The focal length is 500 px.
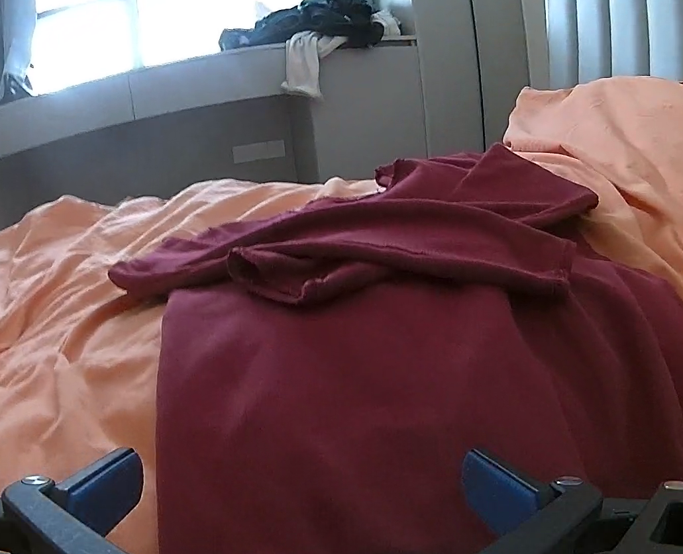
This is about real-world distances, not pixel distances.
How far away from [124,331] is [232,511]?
184mm

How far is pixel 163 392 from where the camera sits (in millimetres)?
202

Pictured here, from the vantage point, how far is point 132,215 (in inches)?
28.16

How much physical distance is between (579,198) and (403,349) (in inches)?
12.88

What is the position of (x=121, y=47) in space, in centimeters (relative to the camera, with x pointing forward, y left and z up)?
(213.6, 106.4, 118.4)

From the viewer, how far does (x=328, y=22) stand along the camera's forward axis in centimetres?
173.1

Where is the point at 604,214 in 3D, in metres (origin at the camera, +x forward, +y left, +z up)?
(0.461, -0.271, 0.071)

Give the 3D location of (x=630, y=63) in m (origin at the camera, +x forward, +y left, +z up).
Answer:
(1.140, -0.818, 0.625)

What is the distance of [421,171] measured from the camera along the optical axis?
1.561 ft

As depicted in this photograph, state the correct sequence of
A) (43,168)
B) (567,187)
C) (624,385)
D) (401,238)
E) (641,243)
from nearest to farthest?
(624,385)
(401,238)
(641,243)
(567,187)
(43,168)

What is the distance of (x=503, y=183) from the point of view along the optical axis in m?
0.478

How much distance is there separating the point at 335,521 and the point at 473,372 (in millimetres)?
85

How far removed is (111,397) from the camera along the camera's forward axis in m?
0.222

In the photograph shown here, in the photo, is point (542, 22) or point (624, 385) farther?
point (542, 22)

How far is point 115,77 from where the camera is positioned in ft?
5.324

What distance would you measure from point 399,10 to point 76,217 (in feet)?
5.787

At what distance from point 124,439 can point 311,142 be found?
185.9 centimetres

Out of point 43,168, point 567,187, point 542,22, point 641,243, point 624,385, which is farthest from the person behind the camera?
point 43,168

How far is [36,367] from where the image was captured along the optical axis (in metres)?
0.260

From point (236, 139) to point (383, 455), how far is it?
7.565 ft

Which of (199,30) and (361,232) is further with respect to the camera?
(199,30)

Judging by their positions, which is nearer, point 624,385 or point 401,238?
point 624,385

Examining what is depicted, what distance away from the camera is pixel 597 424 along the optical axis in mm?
199
